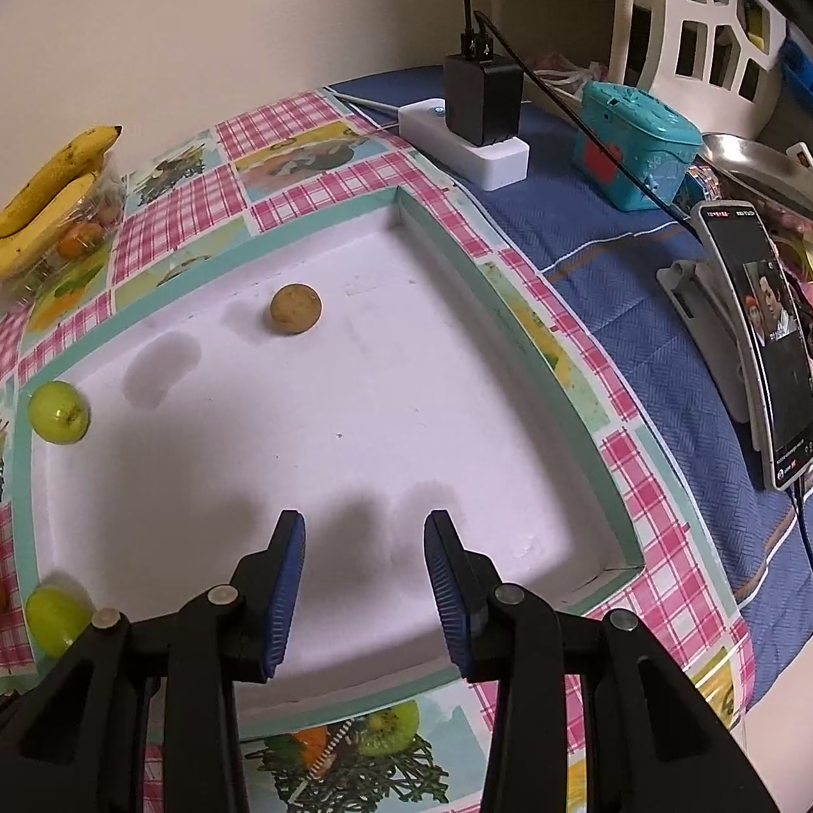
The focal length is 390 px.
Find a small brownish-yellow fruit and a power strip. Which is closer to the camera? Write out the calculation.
Small brownish-yellow fruit: pixel (296, 305), depth: about 18.4 cm
Power strip: pixel (491, 167), depth: about 21.7 cm
Compare the depths: 18.4 < 21.7
Closer: small brownish-yellow fruit
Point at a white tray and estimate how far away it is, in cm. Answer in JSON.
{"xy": [417, 401], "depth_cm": 17.8}
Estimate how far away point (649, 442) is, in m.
0.154
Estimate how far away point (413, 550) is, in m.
0.154
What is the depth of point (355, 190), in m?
0.238
